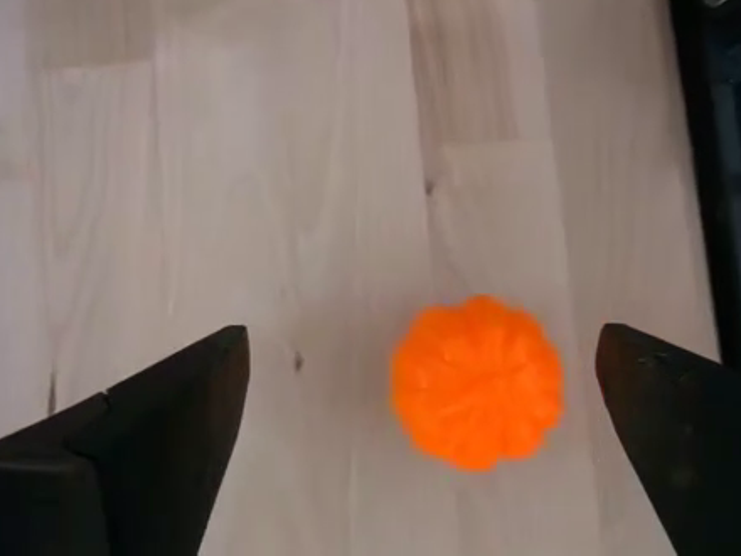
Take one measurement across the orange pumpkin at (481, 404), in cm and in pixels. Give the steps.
Actual size ≈ 4.7 cm
Endpoints: (456, 305), (497, 462)
Size in pixels = √((497 − 456)² + (462 − 305)²) = 162 px
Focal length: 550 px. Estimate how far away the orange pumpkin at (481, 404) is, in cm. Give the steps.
Distance = focal length × actual size / size in pixels = 550 × 4.7 / 162 = 16.0 cm
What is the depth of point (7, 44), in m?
0.198
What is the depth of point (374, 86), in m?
0.196
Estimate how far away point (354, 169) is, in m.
0.194
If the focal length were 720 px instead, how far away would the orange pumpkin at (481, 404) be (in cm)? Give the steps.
Distance = focal length × actual size / size in pixels = 720 × 4.7 / 162 = 20.9 cm
